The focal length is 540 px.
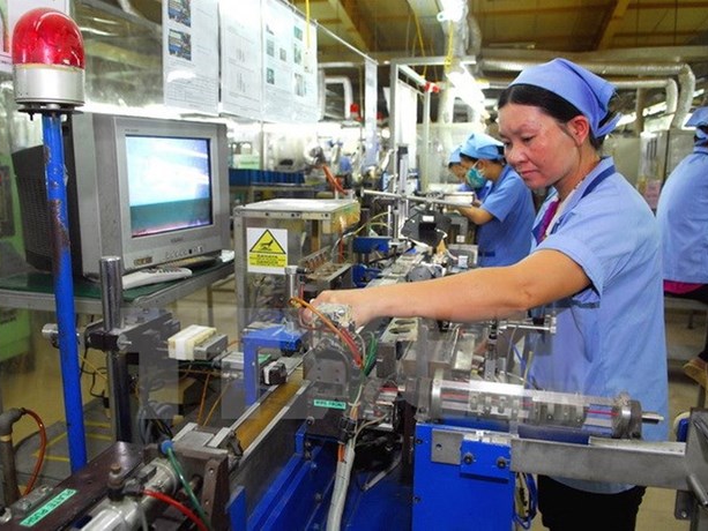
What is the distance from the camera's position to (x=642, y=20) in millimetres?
5371

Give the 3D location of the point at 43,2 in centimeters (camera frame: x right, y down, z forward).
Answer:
(-75, -63, 131)

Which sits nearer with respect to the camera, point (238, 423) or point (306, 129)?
point (238, 423)

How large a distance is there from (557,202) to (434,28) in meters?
4.75

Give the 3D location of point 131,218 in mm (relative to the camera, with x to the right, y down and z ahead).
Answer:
(-595, -125, 1443)

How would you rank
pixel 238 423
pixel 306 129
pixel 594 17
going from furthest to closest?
pixel 306 129, pixel 594 17, pixel 238 423

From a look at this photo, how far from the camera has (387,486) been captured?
59.4 inches

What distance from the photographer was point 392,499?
1452 millimetres

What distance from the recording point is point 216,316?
4.26 metres

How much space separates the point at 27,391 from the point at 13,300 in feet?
5.75

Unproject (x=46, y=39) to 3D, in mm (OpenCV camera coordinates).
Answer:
(-521, -382, 916)

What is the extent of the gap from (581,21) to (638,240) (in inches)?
216

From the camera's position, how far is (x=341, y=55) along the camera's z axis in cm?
632

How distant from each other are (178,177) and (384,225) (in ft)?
3.73

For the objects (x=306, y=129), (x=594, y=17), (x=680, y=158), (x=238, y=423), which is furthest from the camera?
(x=306, y=129)

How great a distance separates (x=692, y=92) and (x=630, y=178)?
0.97 metres

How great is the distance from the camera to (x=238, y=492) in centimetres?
75

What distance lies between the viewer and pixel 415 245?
2.28 meters

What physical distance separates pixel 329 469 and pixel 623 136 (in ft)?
20.8

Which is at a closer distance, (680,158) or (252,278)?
(252,278)

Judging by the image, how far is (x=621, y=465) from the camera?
28.4 inches

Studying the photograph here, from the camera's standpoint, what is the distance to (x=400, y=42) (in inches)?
251

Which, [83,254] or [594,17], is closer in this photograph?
[83,254]
